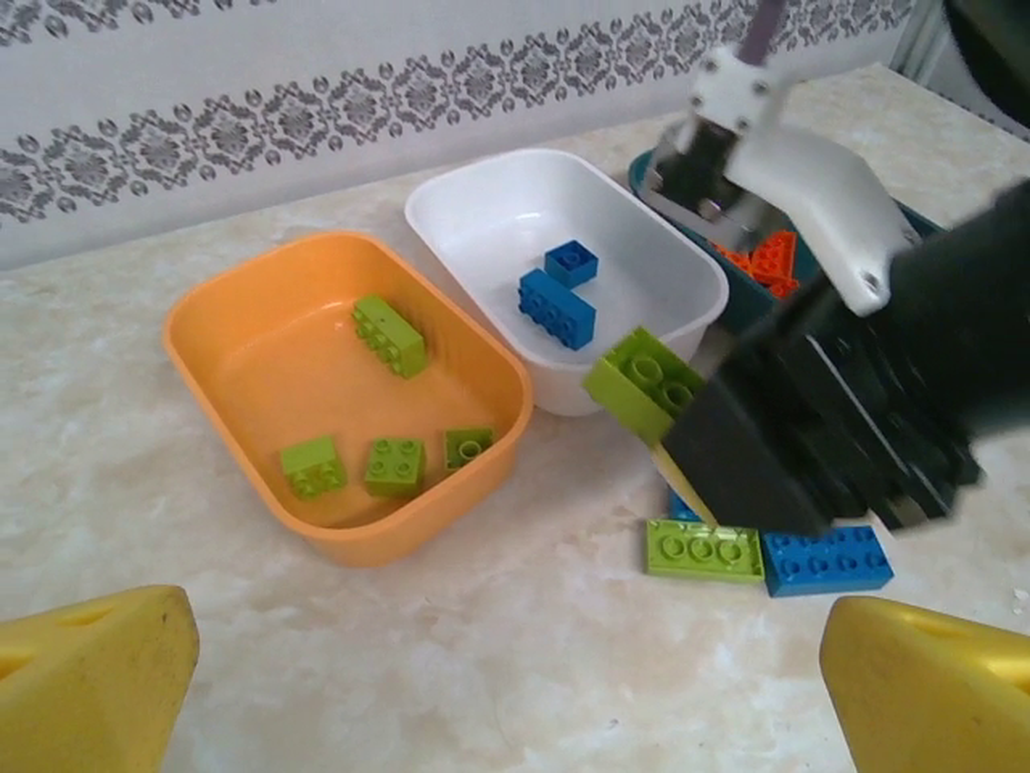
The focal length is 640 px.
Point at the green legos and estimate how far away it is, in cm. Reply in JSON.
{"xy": [395, 334], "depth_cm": 44.4}
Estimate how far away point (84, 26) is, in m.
0.463
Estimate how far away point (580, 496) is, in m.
0.397
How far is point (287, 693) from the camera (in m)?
0.326
